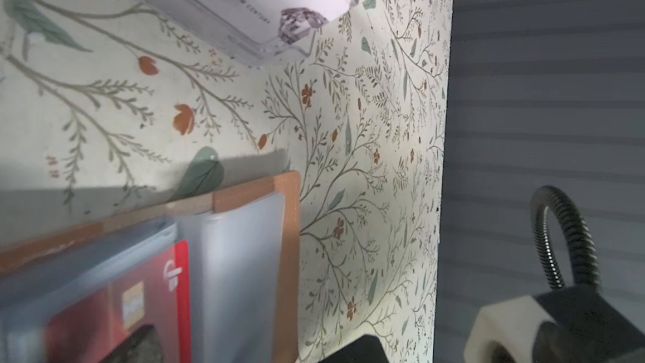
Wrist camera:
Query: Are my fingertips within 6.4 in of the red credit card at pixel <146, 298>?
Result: Yep.
